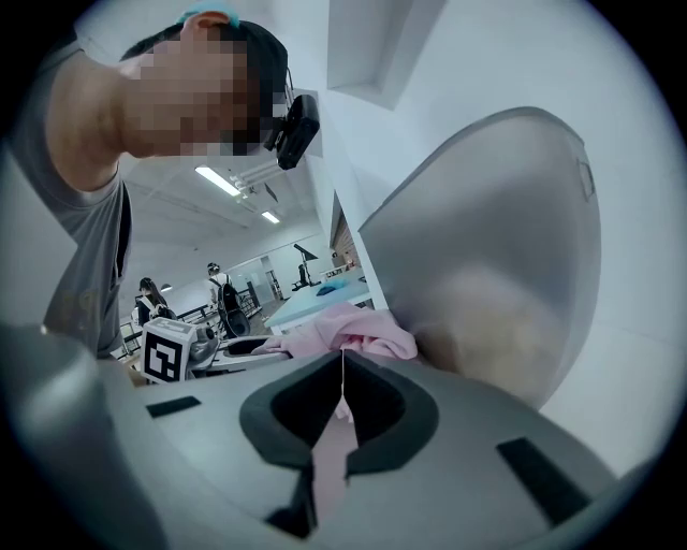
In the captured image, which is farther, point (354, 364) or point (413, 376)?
point (354, 364)

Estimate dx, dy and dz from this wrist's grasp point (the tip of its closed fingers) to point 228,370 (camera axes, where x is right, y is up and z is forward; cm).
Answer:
(-12.7, -6.4, 4.5)

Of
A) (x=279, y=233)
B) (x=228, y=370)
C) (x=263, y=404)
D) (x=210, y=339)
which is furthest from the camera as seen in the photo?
(x=279, y=233)

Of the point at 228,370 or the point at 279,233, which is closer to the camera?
the point at 228,370

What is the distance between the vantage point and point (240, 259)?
4786mm

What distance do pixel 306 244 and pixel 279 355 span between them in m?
5.302

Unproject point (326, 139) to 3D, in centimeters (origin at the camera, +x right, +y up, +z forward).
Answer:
(-6.1, 56.5, 57.3)

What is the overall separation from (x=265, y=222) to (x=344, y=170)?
5.165 meters

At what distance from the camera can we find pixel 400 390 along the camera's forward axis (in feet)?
0.199

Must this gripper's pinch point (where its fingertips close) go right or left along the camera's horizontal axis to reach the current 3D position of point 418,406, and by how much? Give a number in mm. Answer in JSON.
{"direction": "right", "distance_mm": 38}

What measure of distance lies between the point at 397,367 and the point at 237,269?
581.2 cm

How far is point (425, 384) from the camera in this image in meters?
0.063

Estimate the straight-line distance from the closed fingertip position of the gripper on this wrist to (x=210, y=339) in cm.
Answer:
20.1

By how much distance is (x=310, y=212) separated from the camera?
524.9 centimetres

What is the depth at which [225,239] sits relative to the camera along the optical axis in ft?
15.203

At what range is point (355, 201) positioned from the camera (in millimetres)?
558

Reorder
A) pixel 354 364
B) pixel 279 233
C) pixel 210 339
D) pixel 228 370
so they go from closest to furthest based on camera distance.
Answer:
pixel 354 364, pixel 228 370, pixel 210 339, pixel 279 233

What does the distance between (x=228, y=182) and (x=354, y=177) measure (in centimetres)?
282.1

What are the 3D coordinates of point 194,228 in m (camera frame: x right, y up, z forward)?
(-4.124, 1.230, 3.549)

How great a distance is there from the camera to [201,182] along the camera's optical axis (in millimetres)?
2264

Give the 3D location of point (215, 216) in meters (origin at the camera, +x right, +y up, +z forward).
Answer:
(-3.404, 1.500, 3.595)

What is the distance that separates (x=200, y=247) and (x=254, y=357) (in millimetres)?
6038

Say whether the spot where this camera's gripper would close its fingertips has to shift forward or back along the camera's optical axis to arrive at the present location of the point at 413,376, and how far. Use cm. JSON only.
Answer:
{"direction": "back", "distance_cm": 3.7}

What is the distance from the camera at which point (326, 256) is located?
5.434 metres

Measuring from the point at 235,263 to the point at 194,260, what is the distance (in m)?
1.348

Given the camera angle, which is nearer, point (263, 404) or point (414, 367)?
point (263, 404)

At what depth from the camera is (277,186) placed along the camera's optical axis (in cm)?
333.0
